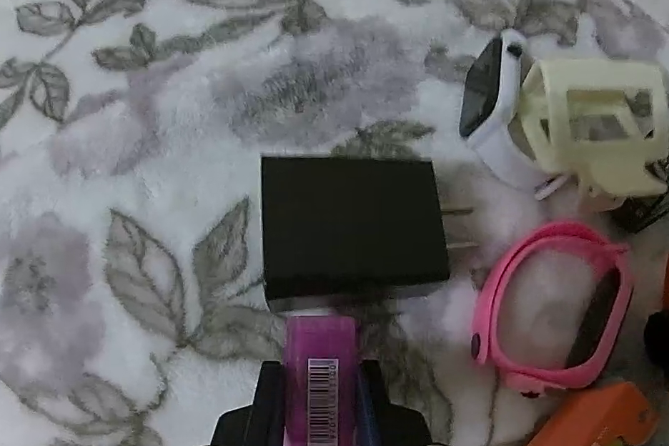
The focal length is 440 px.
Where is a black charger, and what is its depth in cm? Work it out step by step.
Position in the image: (354, 230)
Endpoints: (262, 233), (443, 229)
Size in the image = sqrt((443 - 262)^2 + (233 - 229)^2) = 181 px
Real size: about 5.0 cm
Distance from the camera = focal length * real size / size in the image = 440 * 5.0 / 181 = 12.2 cm
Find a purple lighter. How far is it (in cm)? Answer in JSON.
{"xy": [318, 343], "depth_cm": 12.2}
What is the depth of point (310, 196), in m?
0.119
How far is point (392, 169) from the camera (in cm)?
12.3
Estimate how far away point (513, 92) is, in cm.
12.6
